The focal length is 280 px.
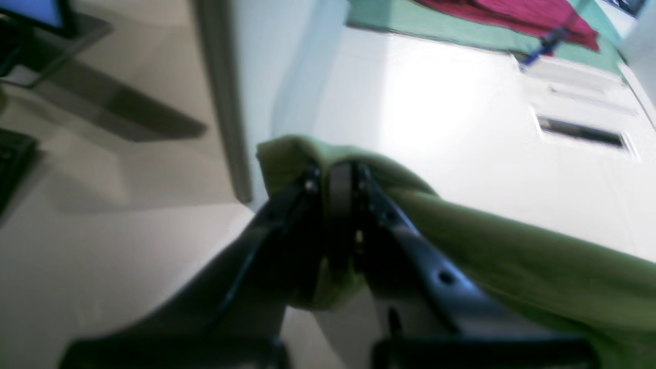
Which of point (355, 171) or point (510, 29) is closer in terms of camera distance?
point (355, 171)

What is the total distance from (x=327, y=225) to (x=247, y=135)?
21.9 centimetres

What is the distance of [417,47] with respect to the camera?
0.65 metres

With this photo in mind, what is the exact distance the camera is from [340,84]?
1.816ft

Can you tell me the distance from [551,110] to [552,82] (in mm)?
108

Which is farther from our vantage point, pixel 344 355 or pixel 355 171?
pixel 344 355

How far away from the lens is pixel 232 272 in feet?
0.20

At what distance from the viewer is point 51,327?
297 mm

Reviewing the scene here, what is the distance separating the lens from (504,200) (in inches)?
17.47

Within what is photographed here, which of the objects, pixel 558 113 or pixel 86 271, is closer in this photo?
pixel 86 271

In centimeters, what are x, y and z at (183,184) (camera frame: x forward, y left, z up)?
(40.5, 21.8, 0.4)

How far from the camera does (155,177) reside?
16.00 inches

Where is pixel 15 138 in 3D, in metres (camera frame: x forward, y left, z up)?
(0.384, 0.451, 0.069)

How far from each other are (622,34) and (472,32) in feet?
1.68

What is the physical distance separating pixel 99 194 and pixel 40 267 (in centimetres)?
10.7

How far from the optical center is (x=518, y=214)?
43.1 cm

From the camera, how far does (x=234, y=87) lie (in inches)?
9.28

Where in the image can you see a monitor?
[31,13]
